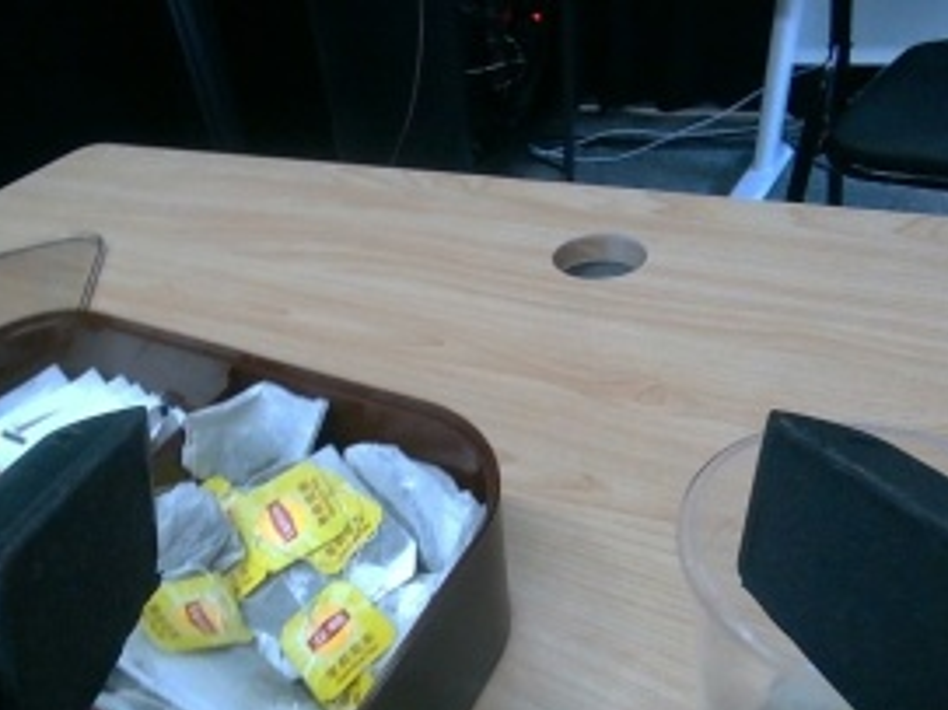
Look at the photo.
**Question:** Judging by the image, how wide do you think the yellow tag located at column 341, row 631 is? No need to be exact.
**Answer:** 26 millimetres

**Question:** What's the camera depth reading for the yellow tag located at column 341, row 631? No need to be exact.
**Answer:** 217 millimetres

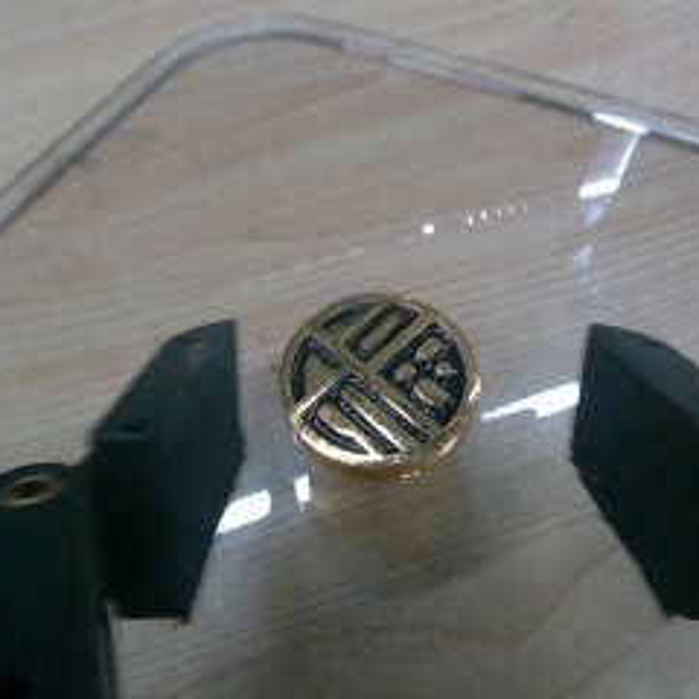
**Question:** Judging by the image, how wide do you think the small gold knob is? No need to be exact.
**Answer:** 32 millimetres

**Question:** What's the camera depth reading for the small gold knob? No need to be exact.
**Answer:** 103 millimetres

